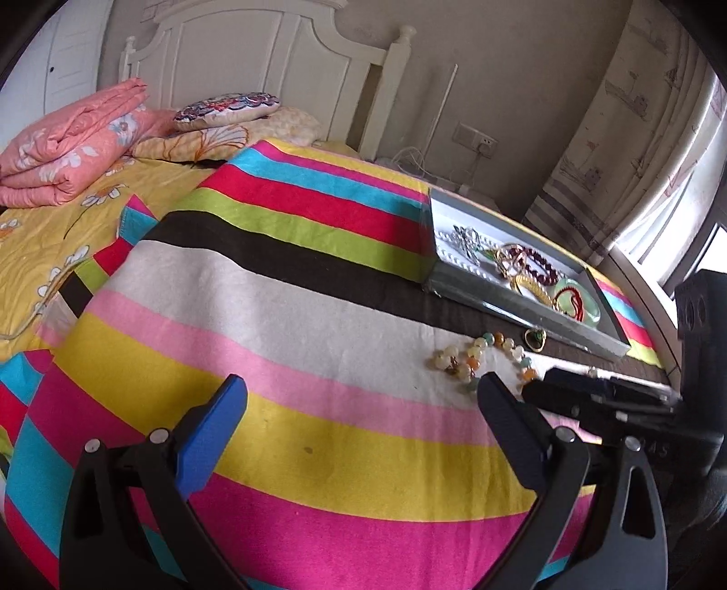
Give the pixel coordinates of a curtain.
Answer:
(636,136)

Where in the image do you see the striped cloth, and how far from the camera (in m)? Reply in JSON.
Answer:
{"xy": [318, 317], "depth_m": 0.175}

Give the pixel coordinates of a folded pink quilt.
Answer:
[68, 149]

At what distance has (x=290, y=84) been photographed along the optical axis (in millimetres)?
829

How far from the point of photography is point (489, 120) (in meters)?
0.84

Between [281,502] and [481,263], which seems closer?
[281,502]

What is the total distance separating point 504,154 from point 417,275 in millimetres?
1025

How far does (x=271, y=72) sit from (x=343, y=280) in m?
1.11

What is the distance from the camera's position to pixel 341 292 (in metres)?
0.20

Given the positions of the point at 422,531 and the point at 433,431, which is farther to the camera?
the point at 433,431

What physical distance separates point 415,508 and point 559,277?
376 millimetres

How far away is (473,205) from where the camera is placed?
0.34m

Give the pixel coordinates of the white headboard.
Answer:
(272, 54)

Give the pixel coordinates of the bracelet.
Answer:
(475,351)

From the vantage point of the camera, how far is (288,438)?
0.12 metres

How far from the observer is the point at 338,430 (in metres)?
0.13

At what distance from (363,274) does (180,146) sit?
2.640 feet

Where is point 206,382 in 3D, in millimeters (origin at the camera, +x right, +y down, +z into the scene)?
(-79, 43, 122)

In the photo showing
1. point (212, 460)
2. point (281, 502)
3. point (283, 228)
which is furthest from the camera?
point (283, 228)

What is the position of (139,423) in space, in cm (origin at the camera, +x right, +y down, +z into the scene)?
(-11.0, 6.2, 9.5)

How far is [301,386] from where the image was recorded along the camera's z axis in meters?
0.14

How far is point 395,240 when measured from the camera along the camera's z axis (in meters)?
0.27
